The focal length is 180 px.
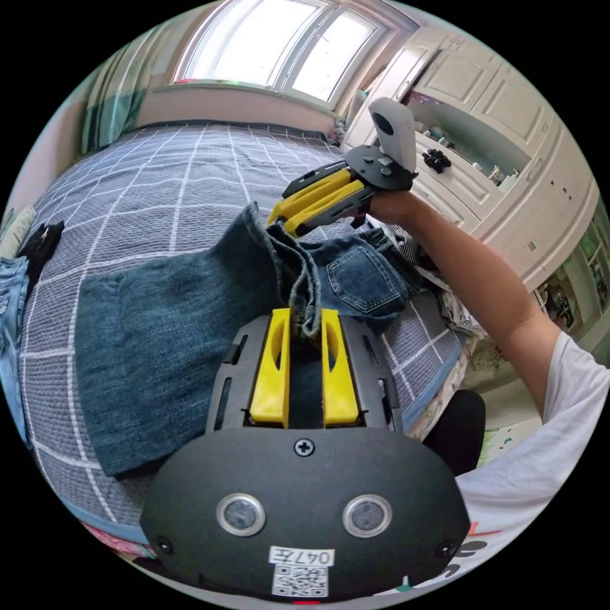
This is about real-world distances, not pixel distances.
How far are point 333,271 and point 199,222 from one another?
0.317 meters

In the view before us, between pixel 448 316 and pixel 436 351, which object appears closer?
pixel 436 351

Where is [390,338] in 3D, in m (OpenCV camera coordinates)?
(0.179, 0.064, 0.366)

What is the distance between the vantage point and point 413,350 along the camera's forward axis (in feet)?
1.244

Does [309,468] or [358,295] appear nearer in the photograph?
[309,468]

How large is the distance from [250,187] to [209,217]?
228 millimetres

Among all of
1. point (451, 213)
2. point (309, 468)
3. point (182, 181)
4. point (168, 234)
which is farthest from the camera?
point (451, 213)

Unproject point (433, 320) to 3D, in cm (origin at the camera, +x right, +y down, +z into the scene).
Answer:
(39.4, 3.6, 48.6)

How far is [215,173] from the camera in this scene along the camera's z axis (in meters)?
0.451

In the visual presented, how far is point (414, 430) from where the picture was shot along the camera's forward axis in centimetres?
28.1

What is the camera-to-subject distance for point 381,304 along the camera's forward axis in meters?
0.356

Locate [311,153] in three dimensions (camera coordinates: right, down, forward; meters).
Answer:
(0.016, -1.124, 0.998)

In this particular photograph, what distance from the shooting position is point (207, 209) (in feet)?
1.155

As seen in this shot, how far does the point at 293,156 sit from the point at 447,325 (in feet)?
3.809

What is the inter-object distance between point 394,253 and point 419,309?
187 millimetres

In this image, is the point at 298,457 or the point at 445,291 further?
the point at 445,291

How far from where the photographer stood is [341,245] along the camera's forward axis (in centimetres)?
40.3

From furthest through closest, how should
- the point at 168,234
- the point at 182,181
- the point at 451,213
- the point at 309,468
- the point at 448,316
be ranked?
the point at 451,213
the point at 448,316
the point at 182,181
the point at 168,234
the point at 309,468

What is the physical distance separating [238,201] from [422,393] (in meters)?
0.659

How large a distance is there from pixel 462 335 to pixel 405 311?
35.7cm

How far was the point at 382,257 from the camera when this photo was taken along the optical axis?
16.88 inches

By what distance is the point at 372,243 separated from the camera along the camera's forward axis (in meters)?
0.466

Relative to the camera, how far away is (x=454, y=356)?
45.2 cm
